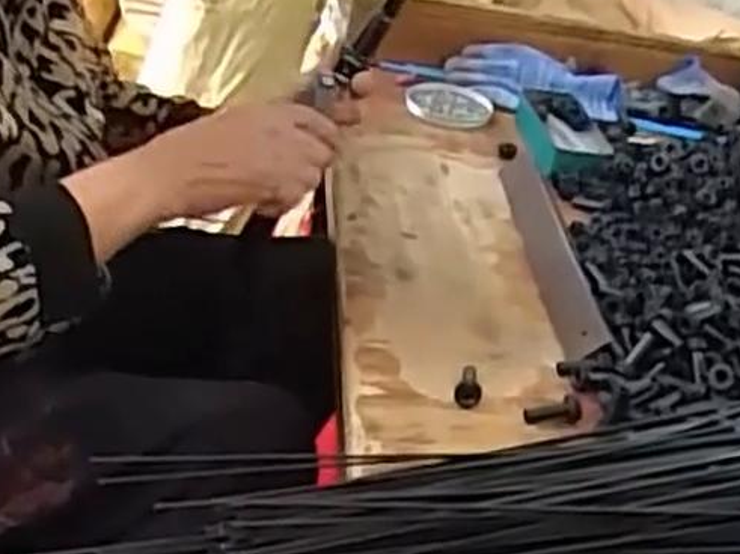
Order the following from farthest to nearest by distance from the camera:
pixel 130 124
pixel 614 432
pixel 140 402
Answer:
pixel 130 124, pixel 140 402, pixel 614 432

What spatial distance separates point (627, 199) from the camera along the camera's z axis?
939 mm

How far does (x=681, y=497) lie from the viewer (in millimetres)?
578

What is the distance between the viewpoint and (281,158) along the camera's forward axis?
74.2cm

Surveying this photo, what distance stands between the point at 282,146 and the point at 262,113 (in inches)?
1.48

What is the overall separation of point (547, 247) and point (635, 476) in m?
0.314

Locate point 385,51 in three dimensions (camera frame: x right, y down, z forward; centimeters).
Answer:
(2.0, -24.8, 118.9)

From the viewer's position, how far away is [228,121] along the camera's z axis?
0.750 m

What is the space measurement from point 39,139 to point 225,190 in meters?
0.155

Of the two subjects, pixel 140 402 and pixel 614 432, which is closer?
pixel 614 432

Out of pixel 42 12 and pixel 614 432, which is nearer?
pixel 614 432

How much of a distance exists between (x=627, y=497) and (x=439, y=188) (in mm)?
441

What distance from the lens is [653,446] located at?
0.619 m

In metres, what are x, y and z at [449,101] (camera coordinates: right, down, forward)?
(0.087, -0.186, 1.132)

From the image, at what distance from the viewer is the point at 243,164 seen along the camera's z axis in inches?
28.89

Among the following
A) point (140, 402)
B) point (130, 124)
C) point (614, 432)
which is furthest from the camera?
point (130, 124)

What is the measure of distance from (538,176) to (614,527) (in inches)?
19.18

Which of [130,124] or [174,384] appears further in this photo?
[130,124]

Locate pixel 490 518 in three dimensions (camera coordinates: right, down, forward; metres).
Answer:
(0.063, 0.125, 0.553)

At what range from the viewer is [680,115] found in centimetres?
114.6

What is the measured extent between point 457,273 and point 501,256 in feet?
0.150

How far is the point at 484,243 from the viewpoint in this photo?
0.891 meters

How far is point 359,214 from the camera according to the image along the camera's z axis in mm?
905
